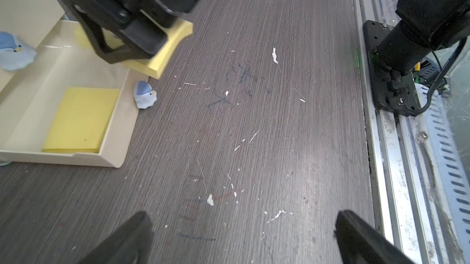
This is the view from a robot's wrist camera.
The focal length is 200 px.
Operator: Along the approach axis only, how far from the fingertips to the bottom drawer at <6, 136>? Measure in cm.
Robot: Approx. 12.4 cm.
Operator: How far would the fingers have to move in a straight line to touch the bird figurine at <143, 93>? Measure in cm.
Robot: The gap is 19.7 cm.
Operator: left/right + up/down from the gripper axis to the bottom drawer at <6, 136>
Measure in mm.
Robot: Go 262 mm left and 36 mm down.
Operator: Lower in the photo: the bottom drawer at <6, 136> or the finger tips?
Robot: In the photo, the finger tips appear lower than the bottom drawer at <6, 136>.
